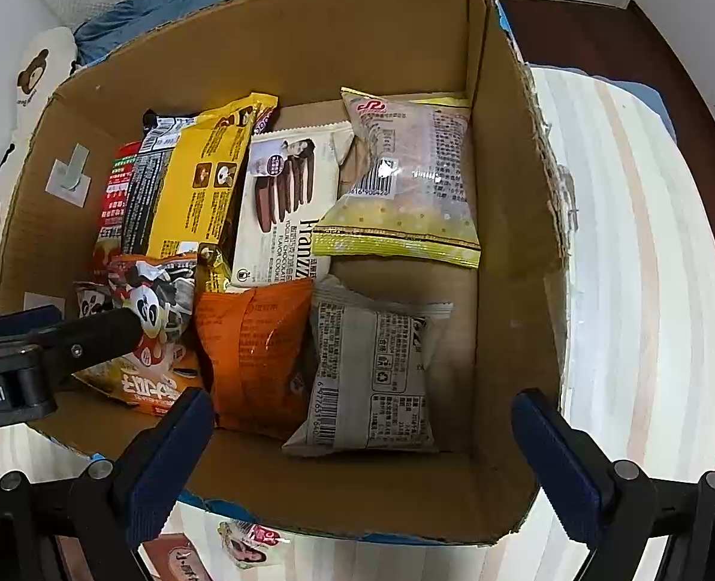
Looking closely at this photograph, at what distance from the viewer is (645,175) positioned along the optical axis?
0.646 feet

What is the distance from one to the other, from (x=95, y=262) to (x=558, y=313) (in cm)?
34.7

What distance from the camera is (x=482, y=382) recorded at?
0.182 m

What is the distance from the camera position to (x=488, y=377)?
173mm

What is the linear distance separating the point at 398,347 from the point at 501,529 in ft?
0.356

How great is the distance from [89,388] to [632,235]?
0.429 m

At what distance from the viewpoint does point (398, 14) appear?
170mm

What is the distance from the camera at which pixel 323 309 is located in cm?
19.6

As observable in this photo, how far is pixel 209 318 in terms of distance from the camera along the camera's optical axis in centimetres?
20.6

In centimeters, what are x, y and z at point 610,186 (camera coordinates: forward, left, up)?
(20.1, -17.2, 7.1)

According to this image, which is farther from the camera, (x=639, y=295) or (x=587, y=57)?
(x=587, y=57)

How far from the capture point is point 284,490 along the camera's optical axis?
0.133 meters

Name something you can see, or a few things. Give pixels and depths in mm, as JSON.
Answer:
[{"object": "grey-white pack", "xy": [374, 369], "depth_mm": 186}]

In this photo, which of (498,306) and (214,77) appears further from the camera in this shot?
(214,77)

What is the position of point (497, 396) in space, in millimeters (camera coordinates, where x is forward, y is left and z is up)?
(157, -64, -49)

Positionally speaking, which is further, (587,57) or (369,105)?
(587,57)

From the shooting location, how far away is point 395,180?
189 mm

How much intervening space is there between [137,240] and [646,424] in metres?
0.364
